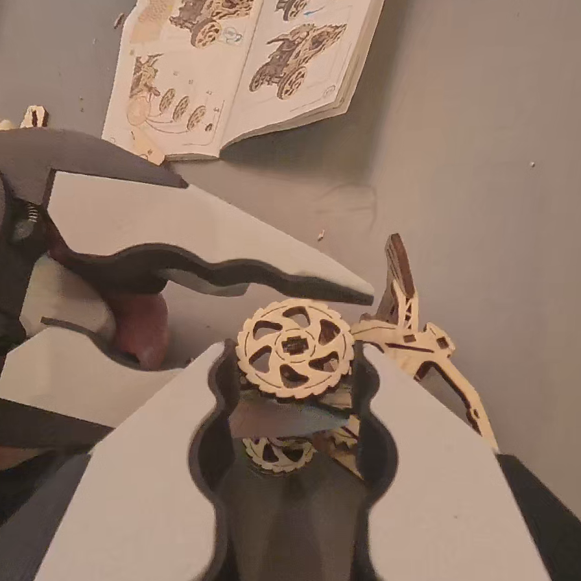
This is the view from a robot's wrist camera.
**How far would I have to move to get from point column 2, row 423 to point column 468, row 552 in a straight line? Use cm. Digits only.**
13.5

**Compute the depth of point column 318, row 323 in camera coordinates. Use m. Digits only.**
0.144

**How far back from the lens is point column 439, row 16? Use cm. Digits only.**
29.7

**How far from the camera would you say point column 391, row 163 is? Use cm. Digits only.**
26.9

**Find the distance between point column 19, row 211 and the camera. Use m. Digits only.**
0.168

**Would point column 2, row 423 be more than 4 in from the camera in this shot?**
Yes

